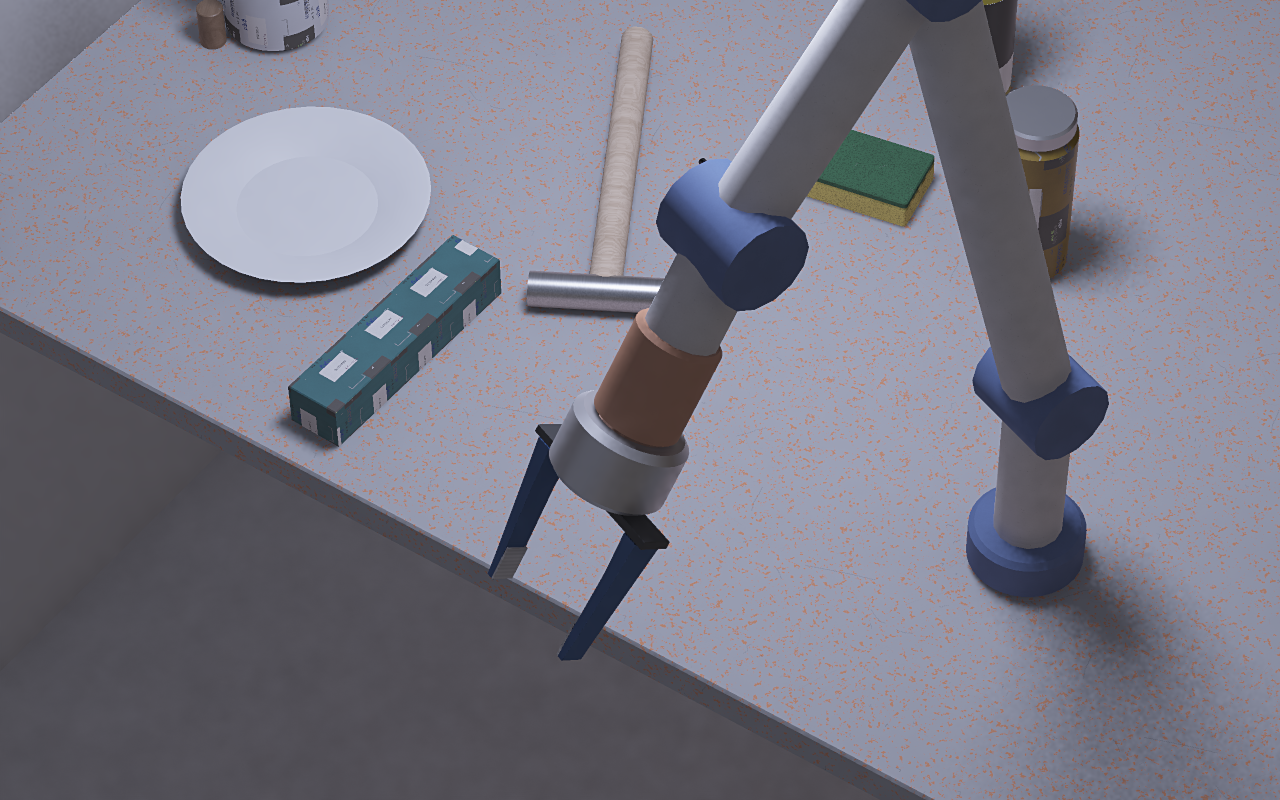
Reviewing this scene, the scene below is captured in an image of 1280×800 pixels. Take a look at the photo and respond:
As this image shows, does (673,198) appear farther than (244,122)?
No

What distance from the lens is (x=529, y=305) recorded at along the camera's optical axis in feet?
9.261

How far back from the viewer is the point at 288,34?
9.856ft

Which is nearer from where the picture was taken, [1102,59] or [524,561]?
[524,561]

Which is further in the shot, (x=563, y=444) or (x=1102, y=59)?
(x=1102, y=59)

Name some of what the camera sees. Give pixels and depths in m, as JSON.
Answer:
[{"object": "cylinder", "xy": [211, 24], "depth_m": 3.005}, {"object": "plate", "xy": [305, 194], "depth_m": 2.909}]

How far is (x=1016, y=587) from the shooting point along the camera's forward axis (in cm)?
263.3

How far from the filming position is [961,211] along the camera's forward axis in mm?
2353

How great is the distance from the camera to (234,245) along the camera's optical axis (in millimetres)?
2864

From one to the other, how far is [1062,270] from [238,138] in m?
0.630

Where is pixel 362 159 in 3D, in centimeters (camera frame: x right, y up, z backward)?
(-21.0, 18.2, -293.0)

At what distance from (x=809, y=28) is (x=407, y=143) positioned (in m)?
0.342

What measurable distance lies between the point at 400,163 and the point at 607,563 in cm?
41.5

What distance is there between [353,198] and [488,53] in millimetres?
190

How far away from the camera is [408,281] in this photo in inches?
110.29

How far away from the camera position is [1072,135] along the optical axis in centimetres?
274.7

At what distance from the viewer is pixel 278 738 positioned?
11.868ft

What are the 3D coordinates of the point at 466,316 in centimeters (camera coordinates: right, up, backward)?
(-12.6, 6.1, -281.3)
